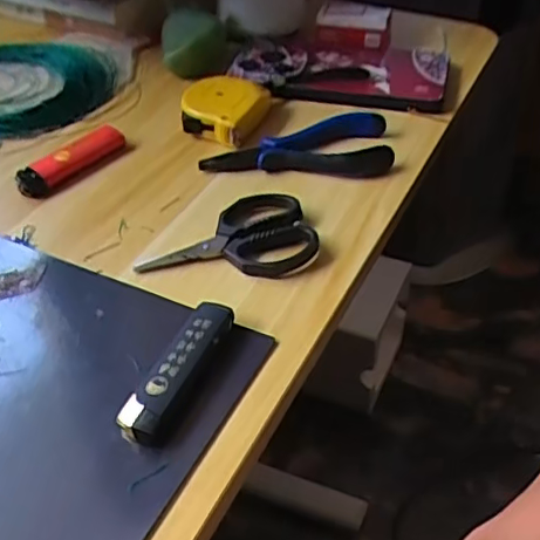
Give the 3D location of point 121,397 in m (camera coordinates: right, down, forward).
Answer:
(-0.068, 0.058, 0.297)

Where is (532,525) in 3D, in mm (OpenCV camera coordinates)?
(112, 109, 272)

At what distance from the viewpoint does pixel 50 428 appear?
28.7 cm

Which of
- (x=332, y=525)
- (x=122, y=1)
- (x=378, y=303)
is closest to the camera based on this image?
(x=122, y=1)

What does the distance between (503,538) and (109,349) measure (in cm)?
19.8

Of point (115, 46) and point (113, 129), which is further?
point (115, 46)

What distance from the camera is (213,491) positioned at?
265 millimetres

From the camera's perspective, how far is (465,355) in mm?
1366

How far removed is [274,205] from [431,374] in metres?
1.039

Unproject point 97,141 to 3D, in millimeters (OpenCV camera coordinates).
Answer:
(-114, -85, 439)

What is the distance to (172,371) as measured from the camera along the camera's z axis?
29.5cm

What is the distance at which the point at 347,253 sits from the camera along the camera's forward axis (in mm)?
367

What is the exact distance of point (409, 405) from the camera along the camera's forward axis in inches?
50.07

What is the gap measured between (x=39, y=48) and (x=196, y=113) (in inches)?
7.50

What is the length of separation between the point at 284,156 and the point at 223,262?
0.321 ft

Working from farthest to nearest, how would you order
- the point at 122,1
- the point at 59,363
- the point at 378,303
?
the point at 378,303
the point at 122,1
the point at 59,363

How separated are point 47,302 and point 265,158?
0.162 metres

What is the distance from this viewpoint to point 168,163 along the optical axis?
0.432 meters

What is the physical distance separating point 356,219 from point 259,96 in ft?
0.478

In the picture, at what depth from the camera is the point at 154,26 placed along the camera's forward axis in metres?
0.558

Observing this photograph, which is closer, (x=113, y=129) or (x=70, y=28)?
(x=113, y=129)

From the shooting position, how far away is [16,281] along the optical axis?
357mm

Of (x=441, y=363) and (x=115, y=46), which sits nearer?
(x=115, y=46)
